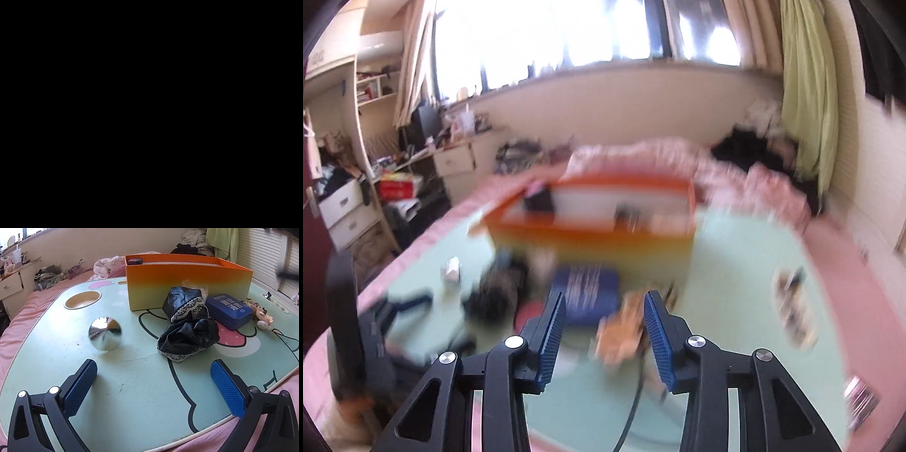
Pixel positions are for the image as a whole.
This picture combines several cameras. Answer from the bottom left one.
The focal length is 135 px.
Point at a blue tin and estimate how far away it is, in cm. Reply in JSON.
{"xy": [228, 311], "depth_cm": 15.4}
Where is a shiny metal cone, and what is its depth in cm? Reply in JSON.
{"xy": [105, 333], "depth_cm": 11.7}
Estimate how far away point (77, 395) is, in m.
0.07
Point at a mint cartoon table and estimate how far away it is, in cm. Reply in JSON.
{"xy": [132, 394], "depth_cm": 9.3}
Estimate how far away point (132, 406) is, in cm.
8.4
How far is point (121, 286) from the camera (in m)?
0.28
